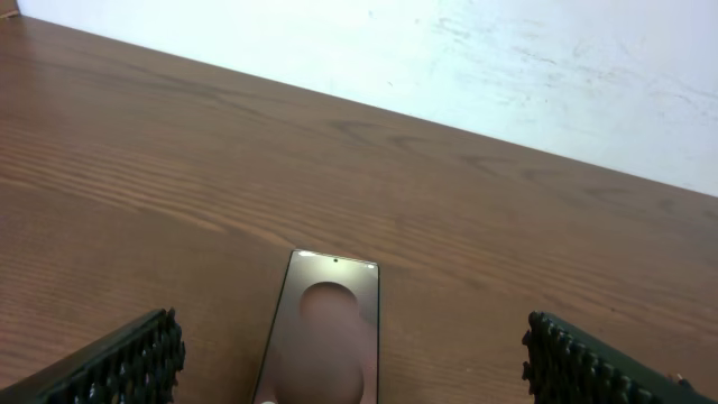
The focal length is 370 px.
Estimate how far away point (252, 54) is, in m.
0.573
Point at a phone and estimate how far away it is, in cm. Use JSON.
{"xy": [320, 364], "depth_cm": 24.8}
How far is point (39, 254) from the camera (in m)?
0.259
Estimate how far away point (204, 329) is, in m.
0.247
